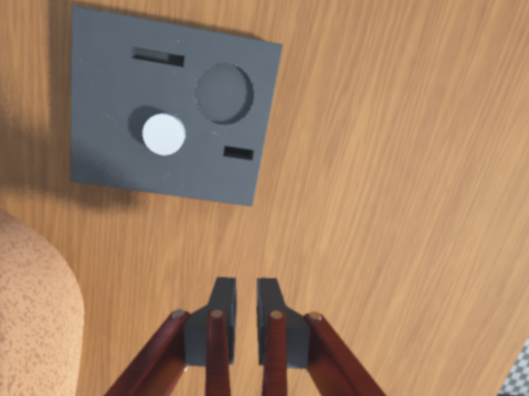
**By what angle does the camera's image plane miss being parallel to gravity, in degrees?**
69°

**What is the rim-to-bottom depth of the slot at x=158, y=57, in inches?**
0.3 inches

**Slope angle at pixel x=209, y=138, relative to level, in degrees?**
0°

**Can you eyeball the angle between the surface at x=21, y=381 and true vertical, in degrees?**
12°

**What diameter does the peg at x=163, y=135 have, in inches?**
0.9 inches

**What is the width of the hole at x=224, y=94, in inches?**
1.3 inches

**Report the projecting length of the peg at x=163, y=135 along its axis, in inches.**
0.3 inches

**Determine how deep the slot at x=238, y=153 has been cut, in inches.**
0.5 inches

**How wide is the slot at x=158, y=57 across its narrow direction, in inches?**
0.2 inches

